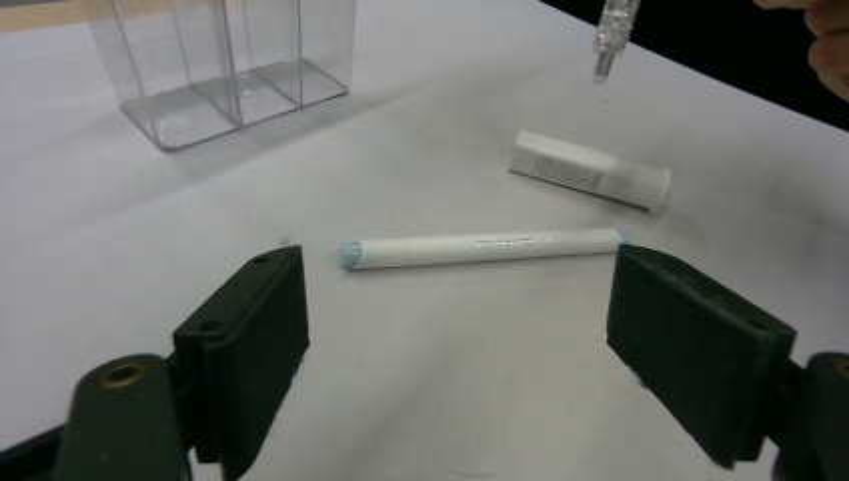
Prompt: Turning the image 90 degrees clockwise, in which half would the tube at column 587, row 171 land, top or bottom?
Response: Bottom

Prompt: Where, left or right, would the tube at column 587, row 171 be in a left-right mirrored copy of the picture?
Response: Left

